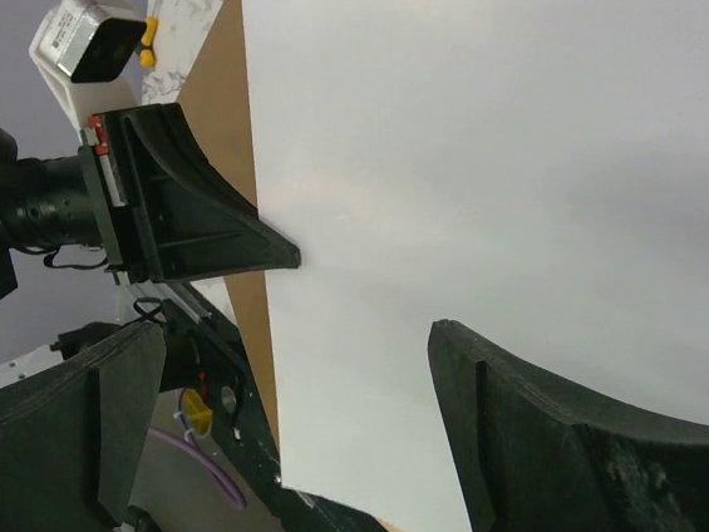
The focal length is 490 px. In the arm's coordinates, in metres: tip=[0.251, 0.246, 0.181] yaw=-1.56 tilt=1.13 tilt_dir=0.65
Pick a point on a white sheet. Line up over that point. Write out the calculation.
White sheet: at (483, 137)
Spot straight below the gripper: (536, 292)
Offset right in the picture ≈ -0.013 m
Offset up in the picture ≈ 0.074 m
Picture right, in the arm's axes = (cos(yaw), sin(yaw)) = (cos(-1.56), sin(-1.56)) = (0.011, -1.000)
Picture up, in the arm's axes = (-sin(yaw), cos(yaw)) = (1.000, 0.011)
Move = offset right · picture right + offset up · picture up = -0.013 · (0.011, -1.000) + 0.074 · (1.000, 0.011) = (0.074, 0.014) m
New position = tip + move = (0.251, 0.246) + (0.074, 0.014) = (0.325, 0.260) m
Distance to move = √(0.074² + 0.014²) = 0.075 m
Lined up to begin with (within 0.02 m)? 0.075 ≥ 0.02, so no
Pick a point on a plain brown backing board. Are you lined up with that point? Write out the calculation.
Plain brown backing board: at (213, 99)
Spot straight below the gripper: (536, 292)
Offset right in the picture ≈ -0.342 m
Offset up in the picture ≈ 0.169 m
Picture right, in the arm's axes = (cos(yaw), sin(yaw)) = (cos(-1.56), sin(-1.56)) = (0.011, -1.000)
Picture up, in the arm's axes = (-sin(yaw), cos(yaw)) = (1.000, 0.011)
Move = offset right · picture right + offset up · picture up = -0.342 · (0.011, -1.000) + 0.169 · (1.000, 0.011) = (0.165, 0.344) m
New position = tip + move = (0.251, 0.246) + (0.165, 0.344) = (0.416, 0.590) m
Distance to move = √(0.165² + 0.344²) = 0.382 m
Lined up (within 0.02 m)? 0.382 ≥ 0.02, so no
